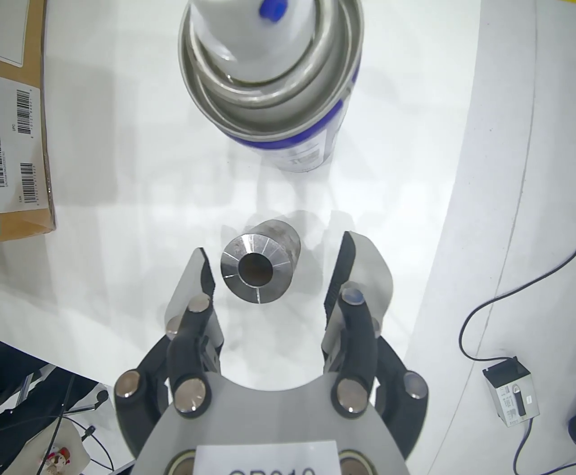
Q1. am i right that the spot at pixel (468, 256) is further from camera than the spot at pixel (181, 6)
A1. yes

Q2. Where along the depth axis is the spot at pixel (389, 365), counting from the camera? Roughly is fine.
A2. Roughly 74 millimeters.

Q3. What is the Euclidean distance between the spot at pixel (389, 365) and the spot at pixel (443, 258)? Roughly is fine.
A3. 730 millimeters or so.

Q4. Find the depth of the spot at pixel (443, 258). Roughly is fine.
A4. Close to 651 millimeters.

Q5. Farther one, the spot at pixel (92, 453) or the spot at pixel (470, 43)?
A5. The spot at pixel (92, 453) is deeper.

Q6. Need depth of the spot at pixel (488, 66) from the camera. Roughly is fine.
A6. 515 millimeters.

Q7. What's the spatial distance between the spot at pixel (470, 43) and the spot at pixel (92, 453)? Roughly is fine.
A7. Best guess: 1972 millimeters.

